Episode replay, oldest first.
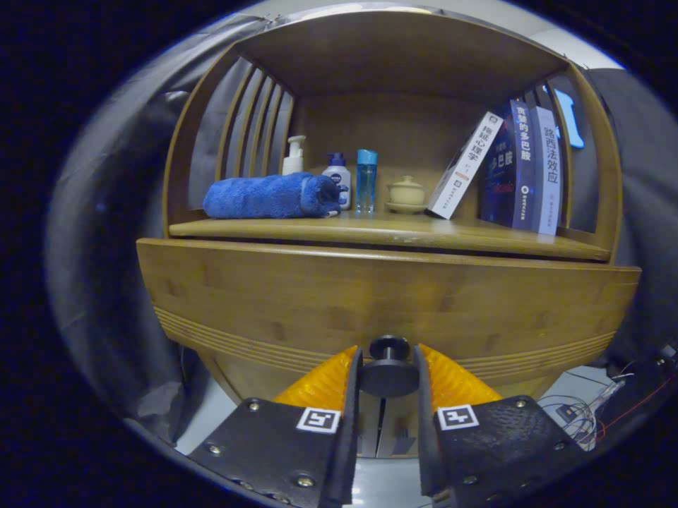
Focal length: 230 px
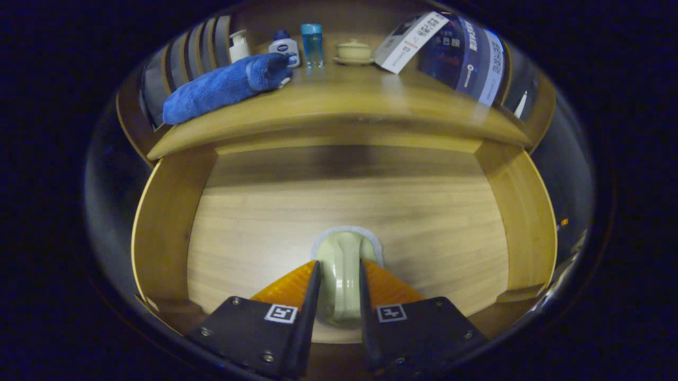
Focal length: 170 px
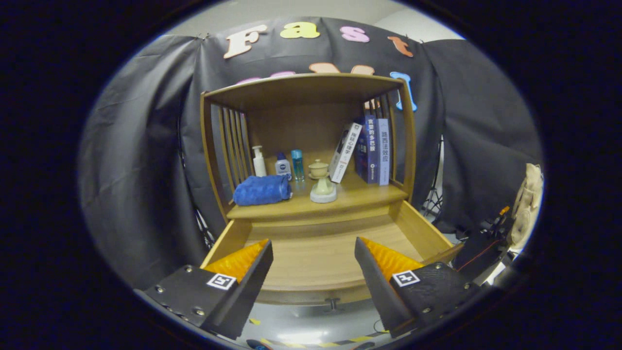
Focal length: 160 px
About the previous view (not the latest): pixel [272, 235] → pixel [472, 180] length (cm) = 31.1
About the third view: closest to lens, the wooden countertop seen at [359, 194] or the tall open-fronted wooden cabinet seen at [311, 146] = wooden countertop
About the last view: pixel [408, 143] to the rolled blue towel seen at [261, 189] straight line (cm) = 44.8
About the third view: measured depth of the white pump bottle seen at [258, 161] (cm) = 61.2
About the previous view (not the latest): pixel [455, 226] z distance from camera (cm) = 19.0
